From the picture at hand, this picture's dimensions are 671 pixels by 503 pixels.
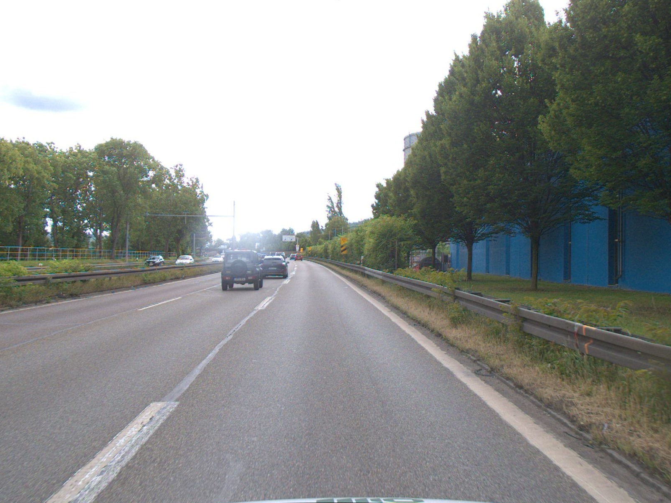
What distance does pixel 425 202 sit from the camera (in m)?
43.4

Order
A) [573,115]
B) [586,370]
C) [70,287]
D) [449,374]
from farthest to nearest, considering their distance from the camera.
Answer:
[70,287] → [573,115] → [449,374] → [586,370]

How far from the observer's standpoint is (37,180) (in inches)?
2648

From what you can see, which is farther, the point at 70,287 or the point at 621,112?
the point at 70,287

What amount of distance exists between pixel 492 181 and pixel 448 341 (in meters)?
19.0

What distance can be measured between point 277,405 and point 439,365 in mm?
3227

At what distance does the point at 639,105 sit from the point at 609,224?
67.4 ft

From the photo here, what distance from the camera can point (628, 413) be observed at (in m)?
5.82

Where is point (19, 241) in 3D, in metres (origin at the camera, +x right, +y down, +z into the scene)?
(-31.70, -0.97, 67.83)

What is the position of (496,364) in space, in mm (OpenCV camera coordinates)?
(2051, 1368, 8654)

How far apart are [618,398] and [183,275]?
41.4m

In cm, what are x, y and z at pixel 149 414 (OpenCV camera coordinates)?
(-177, 148, 646)

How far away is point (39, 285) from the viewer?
2340cm

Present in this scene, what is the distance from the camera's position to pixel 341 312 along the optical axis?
17652mm

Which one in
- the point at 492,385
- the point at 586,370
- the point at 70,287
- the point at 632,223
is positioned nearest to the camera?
the point at 586,370

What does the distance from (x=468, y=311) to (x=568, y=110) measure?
29.6ft

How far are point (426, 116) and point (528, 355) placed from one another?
36227mm

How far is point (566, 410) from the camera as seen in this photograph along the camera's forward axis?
6.40 metres

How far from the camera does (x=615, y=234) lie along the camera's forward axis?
35.9 meters

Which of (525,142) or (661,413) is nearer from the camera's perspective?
(661,413)

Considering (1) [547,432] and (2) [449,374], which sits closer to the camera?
(1) [547,432]

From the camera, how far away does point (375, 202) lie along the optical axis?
71449 millimetres

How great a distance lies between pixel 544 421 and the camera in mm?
6285
